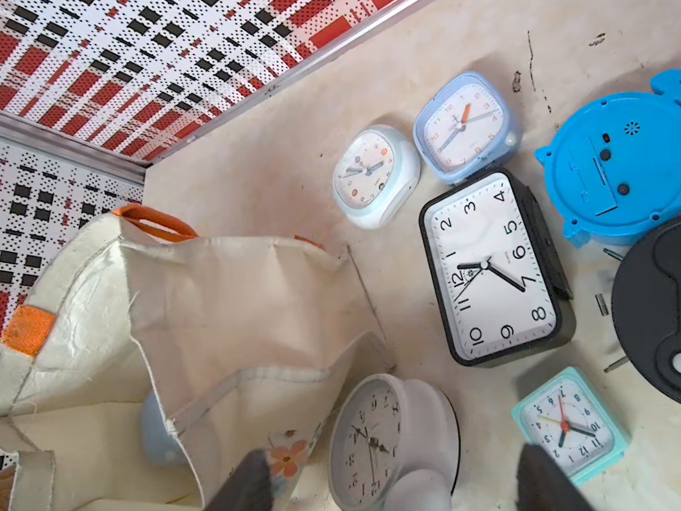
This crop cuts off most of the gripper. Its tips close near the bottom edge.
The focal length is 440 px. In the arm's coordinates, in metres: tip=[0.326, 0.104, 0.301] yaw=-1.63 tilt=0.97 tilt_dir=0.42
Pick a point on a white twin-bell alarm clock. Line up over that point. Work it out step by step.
White twin-bell alarm clock: pixel (385, 449)
Spot straight below the gripper: (602, 430)
Offset right in the image ≈ -0.143 m
Offset up in the image ≈ -0.015 m
Image right, in the arm's axes = (cos(yaw), sin(yaw)) = (cos(-1.63), sin(-1.63)) = (-0.059, -0.998)
Image up, in the arm's axes = (-sin(yaw), cos(yaw)) = (0.998, -0.059)
Move = offset right × image right + offset up × image up = -0.143 × (-0.059, -0.998) + (-0.015) × (0.998, -0.059) = (-0.007, 0.144) m
New position = tip + move = (0.326, 0.104) + (-0.007, 0.144) = (0.319, 0.248) m
Length of the move = √((-0.007)² + 0.144²) = 0.144 m
Lined up before the move (within 0.02 m)? 0.144 ≥ 0.02, so no
